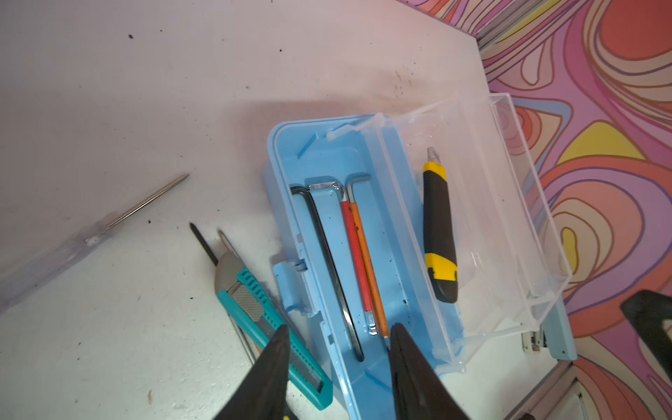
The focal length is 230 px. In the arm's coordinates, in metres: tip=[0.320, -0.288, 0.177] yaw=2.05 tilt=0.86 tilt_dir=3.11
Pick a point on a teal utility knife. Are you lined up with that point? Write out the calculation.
Teal utility knife: at (261, 309)
Going straight down, the gripper lands at: (260, 304)
Error right in the image ≈ 0.001 m
Error up in the image ≈ -0.004 m
Image right, in the arm's axes = (cos(yaw), sin(yaw)) = (cos(2.05), sin(2.05)) = (-0.461, 0.887)
Image up, in the arm's axes = (-sin(yaw), cos(yaw)) = (-0.887, -0.461)
Move = error right * image right + error up * image up = 0.001 * (-0.461, 0.887) + (-0.004) * (-0.887, -0.461) = (0.003, 0.003) m
Target = tip + move = (0.320, -0.288) + (0.003, 0.003) = (0.323, -0.285) m
Distance to move = sqrt(0.003^2 + 0.003^2) = 0.004 m
Lined up (within 0.02 m)? 0.004 < 0.02, so yes
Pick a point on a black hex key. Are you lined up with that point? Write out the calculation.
Black hex key: at (327, 254)
Going straight down, the gripper lands at: (260, 304)
Error right in the image ≈ 0.077 m
Error up in the image ≈ 0.044 m
Image right, in the arm's axes = (cos(yaw), sin(yaw)) = (cos(2.05), sin(2.05)) = (-0.461, 0.887)
Image up, in the arm's axes = (-sin(yaw), cos(yaw)) = (-0.887, -0.461)
Move = error right * image right + error up * image up = 0.077 * (-0.461, 0.887) + 0.044 * (-0.887, -0.461) = (-0.075, 0.048) m
Target = tip + move = (0.320, -0.288) + (-0.075, 0.048) = (0.245, -0.240) m
Distance to move = sqrt((-0.075)^2 + 0.048^2) = 0.089 m
Lined up (within 0.02 m)? 0.089 >= 0.02, so no
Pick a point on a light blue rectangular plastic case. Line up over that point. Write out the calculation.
Light blue rectangular plastic case: at (319, 156)
Going straight down, the gripper lands at: (260, 304)
Error right in the image ≈ 0.066 m
Error up in the image ≈ 0.158 m
Image right, in the arm's axes = (cos(yaw), sin(yaw)) = (cos(2.05), sin(2.05)) = (-0.461, 0.887)
Image up, in the arm's axes = (-sin(yaw), cos(yaw)) = (-0.887, -0.461)
Move = error right * image right + error up * image up = 0.066 * (-0.461, 0.887) + 0.158 * (-0.887, -0.461) = (-0.171, -0.014) m
Target = tip + move = (0.320, -0.288) + (-0.171, -0.014) = (0.149, -0.302) m
Distance to move = sqrt((-0.171)^2 + (-0.014)^2) = 0.172 m
Already lined up (within 0.02 m)? 0.172 >= 0.02, so no
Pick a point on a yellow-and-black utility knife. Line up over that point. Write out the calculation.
Yellow-and-black utility knife: at (438, 233)
Going straight down, the gripper lands at: (260, 304)
Error right in the image ≈ 0.161 m
Error up in the image ≈ 0.062 m
Image right, in the arm's axes = (cos(yaw), sin(yaw)) = (cos(2.05), sin(2.05)) = (-0.461, 0.887)
Image up, in the arm's axes = (-sin(yaw), cos(yaw)) = (-0.887, -0.461)
Move = error right * image right + error up * image up = 0.161 * (-0.461, 0.887) + 0.062 * (-0.887, -0.461) = (-0.129, 0.114) m
Target = tip + move = (0.320, -0.288) + (-0.129, 0.114) = (0.191, -0.174) m
Distance to move = sqrt((-0.129)^2 + 0.114^2) = 0.172 m
Already lined up (within 0.02 m)? 0.172 >= 0.02, so no
